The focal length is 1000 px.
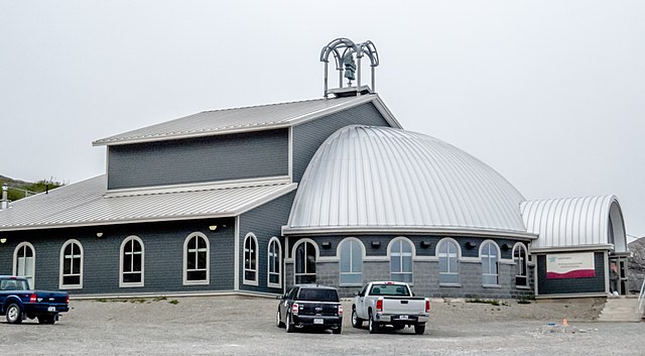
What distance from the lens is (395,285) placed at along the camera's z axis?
1278 inches

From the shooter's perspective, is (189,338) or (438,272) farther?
(438,272)

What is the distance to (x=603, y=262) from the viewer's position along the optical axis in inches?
1784

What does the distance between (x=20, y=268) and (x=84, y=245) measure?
3.75m

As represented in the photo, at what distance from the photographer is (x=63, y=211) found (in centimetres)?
4678

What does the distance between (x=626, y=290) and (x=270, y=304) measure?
19.4 m

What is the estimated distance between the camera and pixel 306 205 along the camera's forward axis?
1736 inches

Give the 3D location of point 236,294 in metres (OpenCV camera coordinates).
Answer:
(-3.43, 4.65, 40.00)

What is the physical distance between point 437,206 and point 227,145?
10.4 meters

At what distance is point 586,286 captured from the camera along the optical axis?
45.5m

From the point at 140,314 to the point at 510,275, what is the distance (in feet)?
57.5

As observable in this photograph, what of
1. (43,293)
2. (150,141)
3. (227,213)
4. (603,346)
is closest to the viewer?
(603,346)

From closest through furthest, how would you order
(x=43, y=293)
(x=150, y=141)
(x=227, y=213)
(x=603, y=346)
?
(x=603, y=346), (x=43, y=293), (x=227, y=213), (x=150, y=141)

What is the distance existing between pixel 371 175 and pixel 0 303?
61.7 feet

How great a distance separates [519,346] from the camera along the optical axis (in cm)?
2489

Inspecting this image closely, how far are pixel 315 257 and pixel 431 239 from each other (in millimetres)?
5022

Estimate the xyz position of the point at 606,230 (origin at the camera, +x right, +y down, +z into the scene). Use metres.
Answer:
(12.76, 2.36, 45.19)

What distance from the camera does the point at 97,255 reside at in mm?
43438

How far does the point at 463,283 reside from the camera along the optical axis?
43375 mm

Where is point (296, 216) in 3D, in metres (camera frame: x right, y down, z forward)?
(-1.12, 1.67, 43.75)

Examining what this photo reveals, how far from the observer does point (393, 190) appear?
44031mm

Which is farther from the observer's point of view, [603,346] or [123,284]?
[123,284]

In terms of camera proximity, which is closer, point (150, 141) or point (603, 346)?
point (603, 346)
